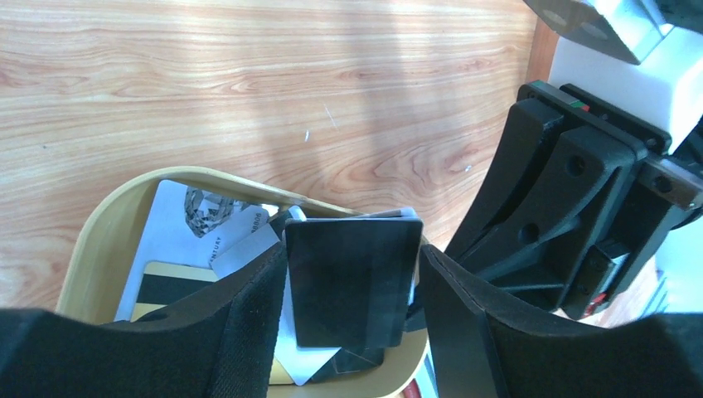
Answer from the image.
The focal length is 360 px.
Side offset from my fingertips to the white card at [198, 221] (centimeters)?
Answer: left by 8
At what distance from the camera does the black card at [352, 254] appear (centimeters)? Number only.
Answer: 15
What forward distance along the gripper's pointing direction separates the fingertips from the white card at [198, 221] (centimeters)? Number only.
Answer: 2
